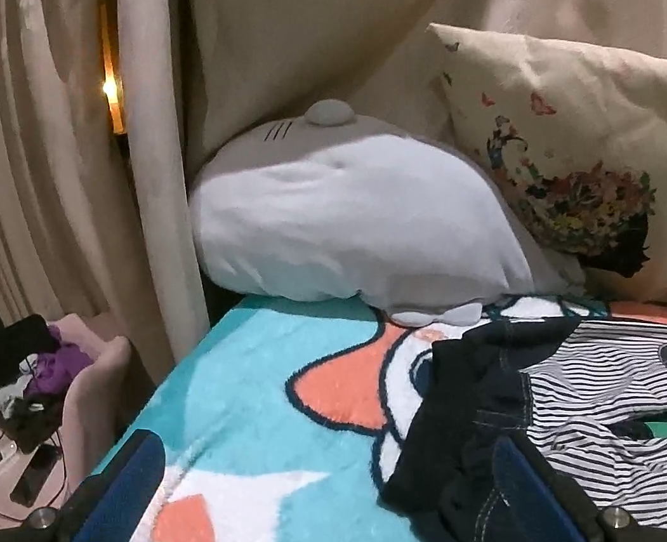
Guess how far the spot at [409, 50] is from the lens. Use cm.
The spot at [409, 50] sits about 44.2 cm away.
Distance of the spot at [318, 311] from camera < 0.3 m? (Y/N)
N
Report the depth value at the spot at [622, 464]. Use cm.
It's roughly 20.4 cm from the lens.
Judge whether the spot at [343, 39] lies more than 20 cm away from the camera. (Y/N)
Y
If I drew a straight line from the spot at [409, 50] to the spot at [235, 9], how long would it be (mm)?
roughly 219 mm
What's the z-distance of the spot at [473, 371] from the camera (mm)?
Depth: 308 mm.
